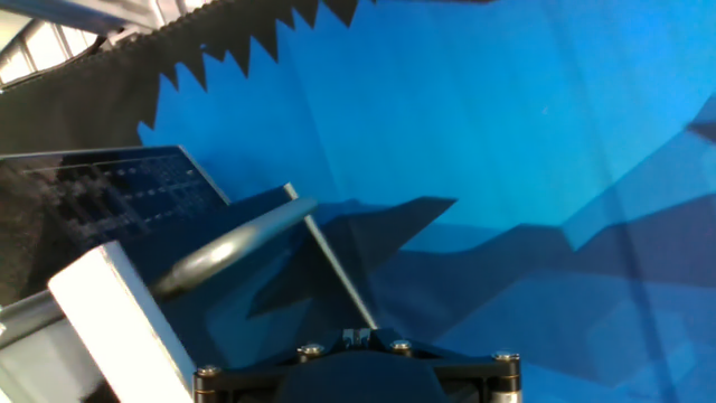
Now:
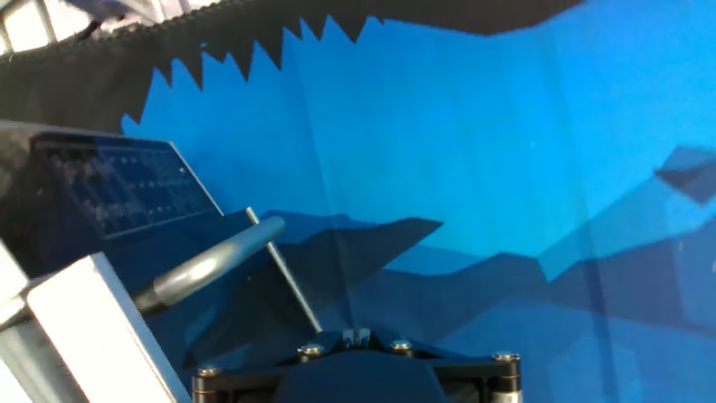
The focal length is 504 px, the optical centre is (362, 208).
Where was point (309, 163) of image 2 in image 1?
[316, 153]
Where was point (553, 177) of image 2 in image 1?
[570, 139]
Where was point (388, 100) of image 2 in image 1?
[387, 79]
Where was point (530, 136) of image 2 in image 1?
[541, 98]
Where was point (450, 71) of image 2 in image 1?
[447, 40]
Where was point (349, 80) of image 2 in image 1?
[346, 64]
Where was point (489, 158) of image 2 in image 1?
[498, 127]
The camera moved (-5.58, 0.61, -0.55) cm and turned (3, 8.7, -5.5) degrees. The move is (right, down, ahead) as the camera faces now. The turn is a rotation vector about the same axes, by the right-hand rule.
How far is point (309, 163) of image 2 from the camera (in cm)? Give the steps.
Same point in image 1: (316, 153)
Lens distortion: small
Without the rotation = (316, 153) rotated by (-3, -8.7, 5.5) degrees = (242, 171)
Disparity in x = 242 - 309 = -67 px
Pixels from centre = 242 - 362 = -120 px
Depth = (focal length * move right - pixels from centre * move ahead) / disparity = (504 * (-5.58) - (-120) * (-0.55)) / (-67) = (-2812.32 - 66) / (-67) = -2878.32 / (-67) = 43.0 cm
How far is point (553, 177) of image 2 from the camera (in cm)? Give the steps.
Same point in image 1: (570, 139)
Lens distortion: small
Without the rotation = (570, 139) rotated by (-3, -8.7, 5.5) degrees = (488, 184)
Disparity in x = 488 - 553 = -65 px
Pixels from centre = 488 - 362 = 126 px
Depth = (focal length * move right - pixels from centre * move ahead) / disparity = (504 * (-5.58) - 126 * (-0.55)) / (-65) = (-2812.32 - (-69.3)) / (-65) = -2743.02 / (-65) = 42.2 cm
